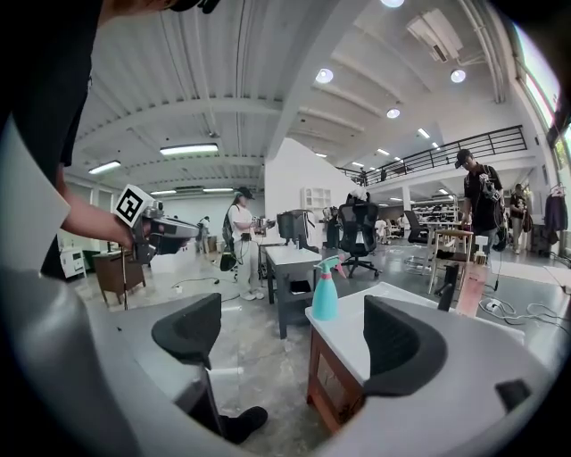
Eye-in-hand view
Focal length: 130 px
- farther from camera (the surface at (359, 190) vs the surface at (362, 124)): The surface at (362, 124).
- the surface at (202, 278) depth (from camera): 2.60 m.
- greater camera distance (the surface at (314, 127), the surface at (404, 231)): The surface at (314, 127).
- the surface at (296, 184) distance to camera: 4.05 m.
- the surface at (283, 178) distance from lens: 3.86 m.
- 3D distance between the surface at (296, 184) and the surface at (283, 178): 0.47 m.
